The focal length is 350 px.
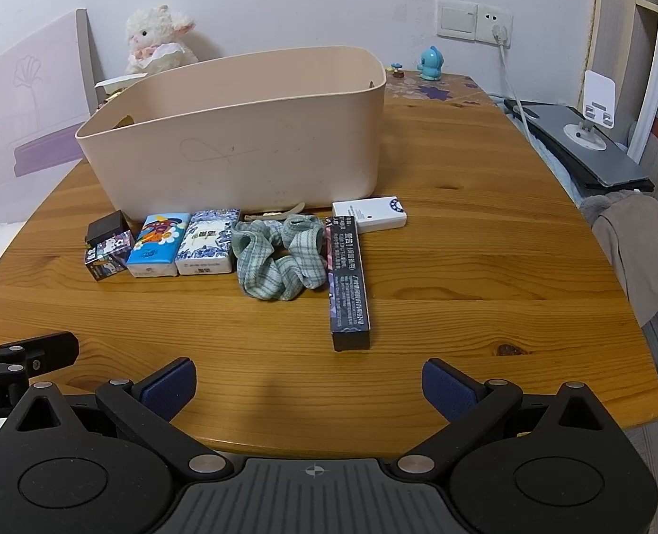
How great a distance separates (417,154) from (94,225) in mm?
365

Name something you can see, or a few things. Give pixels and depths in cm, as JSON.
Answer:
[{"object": "blue-and-white pack", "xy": [208, 243], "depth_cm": 27.3}, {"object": "long dark box", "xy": [348, 284], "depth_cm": 23.6}, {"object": "scrunchie", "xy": [279, 255], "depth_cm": 26.5}, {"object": "white box", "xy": [369, 215], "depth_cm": 29.9}]

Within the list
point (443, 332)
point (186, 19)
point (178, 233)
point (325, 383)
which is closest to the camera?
point (325, 383)

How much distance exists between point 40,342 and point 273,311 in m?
0.16

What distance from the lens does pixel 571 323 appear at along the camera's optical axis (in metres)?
0.23

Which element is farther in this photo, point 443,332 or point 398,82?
point 398,82

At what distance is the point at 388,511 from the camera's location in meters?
0.04

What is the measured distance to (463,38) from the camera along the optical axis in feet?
1.96

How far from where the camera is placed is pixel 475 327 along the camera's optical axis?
232 mm

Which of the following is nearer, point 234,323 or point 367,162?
point 234,323

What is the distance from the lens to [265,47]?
2.104 feet

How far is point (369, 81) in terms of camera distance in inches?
13.92

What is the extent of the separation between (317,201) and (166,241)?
13.7cm

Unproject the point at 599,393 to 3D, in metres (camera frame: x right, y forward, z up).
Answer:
(0.192, 0.184, -0.087)

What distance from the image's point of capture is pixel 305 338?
9.21 inches

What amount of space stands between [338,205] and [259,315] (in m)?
0.12

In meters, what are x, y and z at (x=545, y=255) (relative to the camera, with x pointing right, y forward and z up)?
(0.196, 0.277, 0.012)

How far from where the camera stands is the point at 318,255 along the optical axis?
0.24 metres
